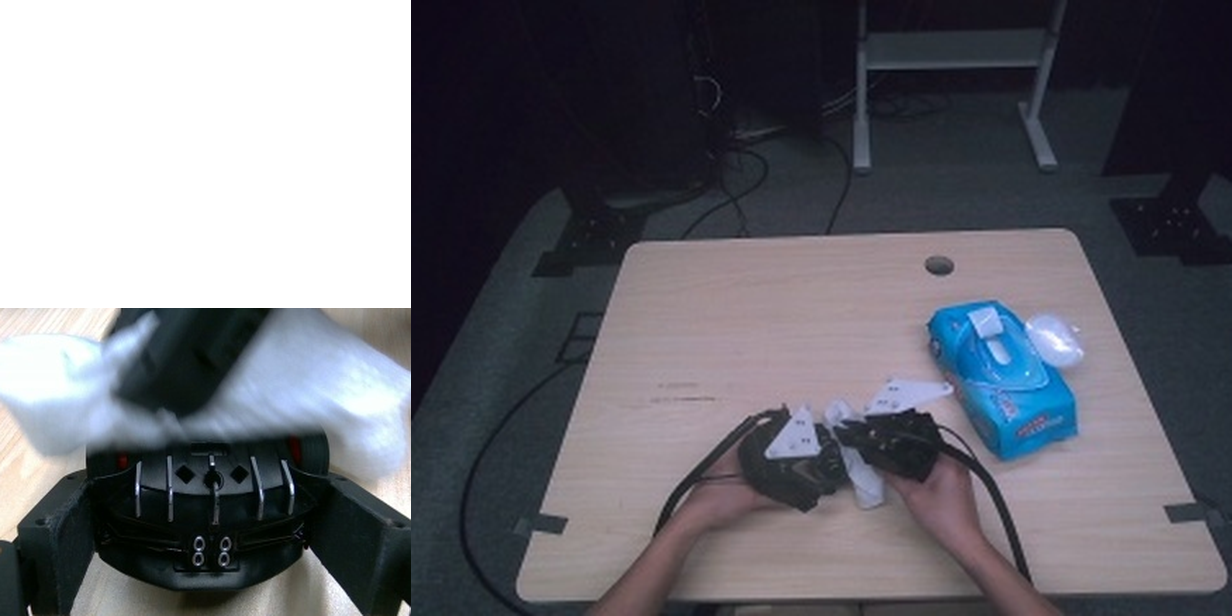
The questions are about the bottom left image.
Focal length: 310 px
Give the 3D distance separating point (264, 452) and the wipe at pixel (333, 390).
0.03 metres
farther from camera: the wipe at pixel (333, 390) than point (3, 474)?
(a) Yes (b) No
b
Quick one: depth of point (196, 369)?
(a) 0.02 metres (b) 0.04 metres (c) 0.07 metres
c
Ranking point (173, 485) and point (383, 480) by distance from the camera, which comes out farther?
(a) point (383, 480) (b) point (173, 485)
a
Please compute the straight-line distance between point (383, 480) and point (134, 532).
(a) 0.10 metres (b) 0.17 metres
a
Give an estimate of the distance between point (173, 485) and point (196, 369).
0.03 metres
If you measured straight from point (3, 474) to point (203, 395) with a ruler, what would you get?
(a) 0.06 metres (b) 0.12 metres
b
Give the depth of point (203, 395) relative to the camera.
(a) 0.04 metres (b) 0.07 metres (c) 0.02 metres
b
